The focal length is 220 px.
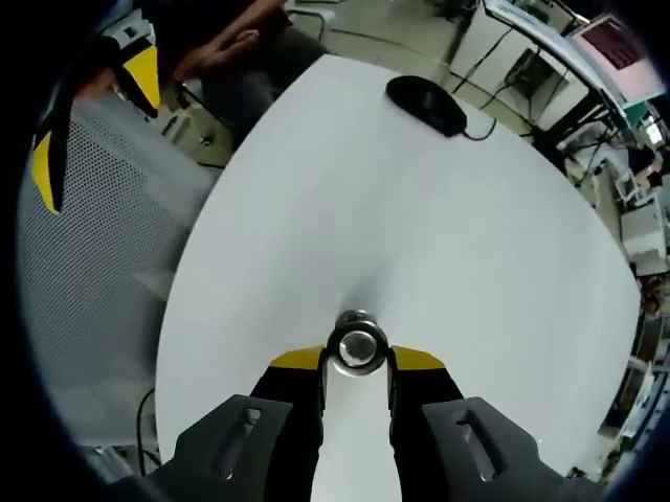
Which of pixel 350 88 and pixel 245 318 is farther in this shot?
pixel 350 88

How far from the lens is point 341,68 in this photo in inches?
9.63

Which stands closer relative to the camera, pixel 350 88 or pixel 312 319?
pixel 312 319

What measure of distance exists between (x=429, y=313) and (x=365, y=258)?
0.081 meters

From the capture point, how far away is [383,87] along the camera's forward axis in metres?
0.239

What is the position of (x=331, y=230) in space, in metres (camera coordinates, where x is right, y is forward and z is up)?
(-0.017, 0.205, 0.018)

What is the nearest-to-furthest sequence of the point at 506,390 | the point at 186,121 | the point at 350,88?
the point at 506,390
the point at 350,88
the point at 186,121

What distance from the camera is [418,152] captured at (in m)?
0.222

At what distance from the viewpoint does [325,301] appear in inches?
7.65

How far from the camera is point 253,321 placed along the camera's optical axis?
189 millimetres

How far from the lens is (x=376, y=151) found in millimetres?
221

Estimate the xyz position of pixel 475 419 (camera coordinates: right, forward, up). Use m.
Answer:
(0.038, 0.044, -0.051)

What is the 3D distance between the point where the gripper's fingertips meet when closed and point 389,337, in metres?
0.073

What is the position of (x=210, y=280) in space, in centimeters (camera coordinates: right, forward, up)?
(-14.2, 19.3, -3.2)

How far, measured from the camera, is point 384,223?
0.681 ft

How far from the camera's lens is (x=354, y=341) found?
127mm

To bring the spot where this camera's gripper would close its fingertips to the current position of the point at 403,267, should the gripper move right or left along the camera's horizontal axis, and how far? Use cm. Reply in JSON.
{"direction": "right", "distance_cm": 3.9}

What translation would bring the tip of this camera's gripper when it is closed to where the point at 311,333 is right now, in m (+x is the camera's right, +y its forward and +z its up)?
(-0.046, 0.062, -0.020)

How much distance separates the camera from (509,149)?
0.233 metres

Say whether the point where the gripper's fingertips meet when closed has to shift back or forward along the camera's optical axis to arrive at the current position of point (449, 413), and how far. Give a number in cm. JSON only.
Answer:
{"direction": "back", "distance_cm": 7.8}

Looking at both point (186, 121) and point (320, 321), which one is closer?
point (320, 321)

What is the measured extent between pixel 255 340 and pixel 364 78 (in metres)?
0.349

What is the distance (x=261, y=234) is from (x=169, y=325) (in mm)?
163

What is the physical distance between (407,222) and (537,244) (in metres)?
0.189

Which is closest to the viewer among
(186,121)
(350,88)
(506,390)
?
(506,390)

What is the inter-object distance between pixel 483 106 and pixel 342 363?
6.009 feet

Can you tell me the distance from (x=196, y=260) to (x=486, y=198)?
1.088 ft
